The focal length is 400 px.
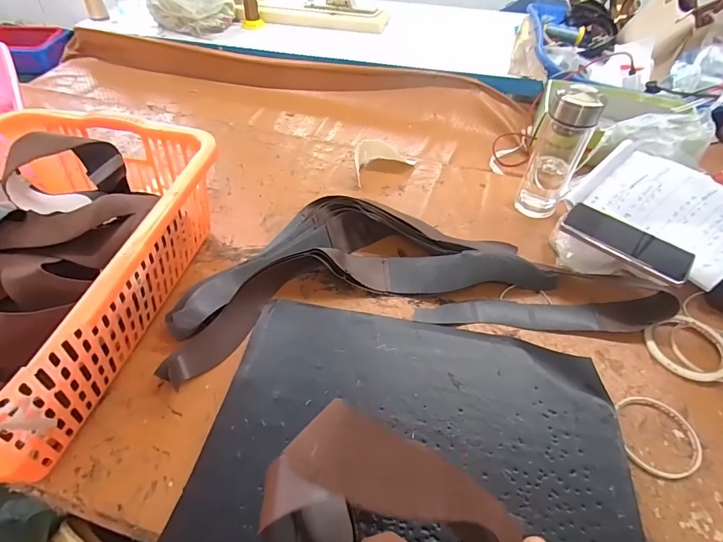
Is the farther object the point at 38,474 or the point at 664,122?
the point at 664,122

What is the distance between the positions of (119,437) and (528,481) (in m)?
0.413

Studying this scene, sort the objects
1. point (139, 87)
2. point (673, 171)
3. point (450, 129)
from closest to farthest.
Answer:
1. point (673, 171)
2. point (450, 129)
3. point (139, 87)

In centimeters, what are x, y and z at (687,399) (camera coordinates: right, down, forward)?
(37.4, 14.8, 45.7)

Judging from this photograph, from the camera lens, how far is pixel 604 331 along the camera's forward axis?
0.508 m

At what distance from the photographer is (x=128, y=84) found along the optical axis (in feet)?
3.312

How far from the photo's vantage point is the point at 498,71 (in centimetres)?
91.0

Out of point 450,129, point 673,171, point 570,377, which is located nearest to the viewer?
point 570,377

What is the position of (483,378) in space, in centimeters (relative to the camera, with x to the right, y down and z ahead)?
(13.7, 12.1, 44.8)

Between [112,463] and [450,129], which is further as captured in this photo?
[450,129]

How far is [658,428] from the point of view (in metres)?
0.436

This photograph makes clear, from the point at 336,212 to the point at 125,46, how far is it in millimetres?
877

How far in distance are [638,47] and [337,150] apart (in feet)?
2.715

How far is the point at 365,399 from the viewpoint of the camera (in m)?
0.428

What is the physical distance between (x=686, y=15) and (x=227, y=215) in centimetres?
124.2

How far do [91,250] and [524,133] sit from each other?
2.712ft

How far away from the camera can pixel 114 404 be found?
1.442 ft

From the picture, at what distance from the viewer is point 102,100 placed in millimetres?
904

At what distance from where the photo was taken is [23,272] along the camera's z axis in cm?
41.6

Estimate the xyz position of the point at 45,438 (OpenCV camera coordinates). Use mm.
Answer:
(-286, 152, 361)

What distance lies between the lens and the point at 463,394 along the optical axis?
1.431 feet

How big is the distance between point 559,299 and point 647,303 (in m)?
0.110
